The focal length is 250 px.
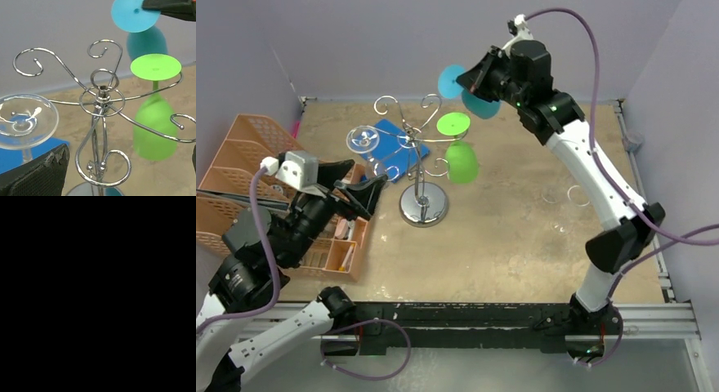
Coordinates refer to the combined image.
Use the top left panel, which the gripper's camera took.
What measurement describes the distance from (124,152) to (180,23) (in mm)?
531

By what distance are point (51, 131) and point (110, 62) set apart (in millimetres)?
656

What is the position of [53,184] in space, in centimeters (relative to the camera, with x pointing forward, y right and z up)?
(12.7, -2.0, -4.2)

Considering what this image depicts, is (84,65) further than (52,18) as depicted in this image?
Yes

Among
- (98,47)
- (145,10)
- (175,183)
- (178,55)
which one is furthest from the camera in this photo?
(178,55)

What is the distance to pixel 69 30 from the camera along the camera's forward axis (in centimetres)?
75.2

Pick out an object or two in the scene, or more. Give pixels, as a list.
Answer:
- wine glass rack (99, 103)

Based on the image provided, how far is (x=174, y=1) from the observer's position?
34.6 centimetres

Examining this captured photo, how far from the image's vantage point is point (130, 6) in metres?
0.38

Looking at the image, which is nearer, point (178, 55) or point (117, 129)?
point (117, 129)

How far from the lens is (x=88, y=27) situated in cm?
77.1

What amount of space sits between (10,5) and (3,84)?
0.23 meters

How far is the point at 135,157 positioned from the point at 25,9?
1.508 ft

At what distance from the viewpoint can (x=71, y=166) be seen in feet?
2.05

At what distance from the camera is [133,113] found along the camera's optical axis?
2.541ft

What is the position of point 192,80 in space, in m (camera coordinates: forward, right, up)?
(0.926, 0.364, 0.067)

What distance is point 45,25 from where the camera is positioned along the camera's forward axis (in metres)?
0.72

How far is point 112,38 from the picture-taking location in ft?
2.70
